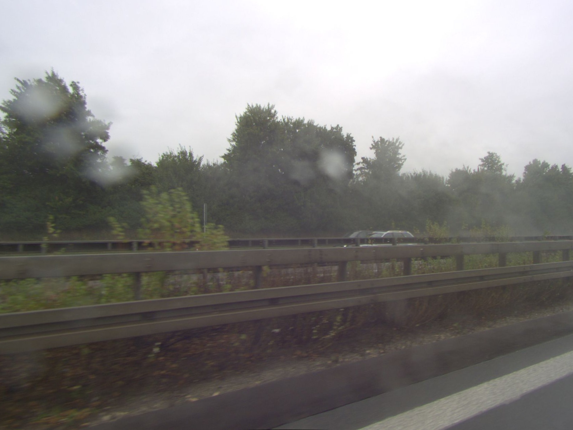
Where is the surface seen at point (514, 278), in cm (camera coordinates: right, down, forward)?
(418, 111, 643)

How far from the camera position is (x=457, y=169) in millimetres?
52132

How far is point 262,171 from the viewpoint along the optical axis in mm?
31255

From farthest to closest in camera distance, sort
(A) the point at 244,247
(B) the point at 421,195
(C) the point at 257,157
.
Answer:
(B) the point at 421,195 > (C) the point at 257,157 > (A) the point at 244,247

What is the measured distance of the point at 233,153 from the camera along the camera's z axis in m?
31.9

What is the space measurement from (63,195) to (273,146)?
16179 mm

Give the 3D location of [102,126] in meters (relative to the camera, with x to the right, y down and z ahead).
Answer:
(-13.01, -6.02, 25.13)

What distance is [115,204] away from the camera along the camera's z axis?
86.0 ft

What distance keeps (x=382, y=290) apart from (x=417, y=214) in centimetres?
3927

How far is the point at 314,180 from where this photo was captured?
34117 mm

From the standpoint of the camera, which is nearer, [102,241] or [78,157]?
[102,241]

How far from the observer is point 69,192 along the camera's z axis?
961 inches

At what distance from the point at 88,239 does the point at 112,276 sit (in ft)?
10.5

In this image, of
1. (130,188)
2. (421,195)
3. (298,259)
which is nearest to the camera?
(298,259)

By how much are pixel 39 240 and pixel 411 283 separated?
594 centimetres

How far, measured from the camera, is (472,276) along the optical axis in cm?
598

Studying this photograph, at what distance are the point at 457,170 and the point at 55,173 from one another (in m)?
49.8

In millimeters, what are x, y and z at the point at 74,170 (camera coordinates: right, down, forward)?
(-14107, -2851, 23567)

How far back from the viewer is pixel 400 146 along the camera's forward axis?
43.7m

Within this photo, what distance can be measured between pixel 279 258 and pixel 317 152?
30946 mm

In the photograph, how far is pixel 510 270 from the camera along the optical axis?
644 cm

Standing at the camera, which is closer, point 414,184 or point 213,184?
point 213,184

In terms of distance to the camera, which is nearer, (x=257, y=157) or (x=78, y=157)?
(x=78, y=157)
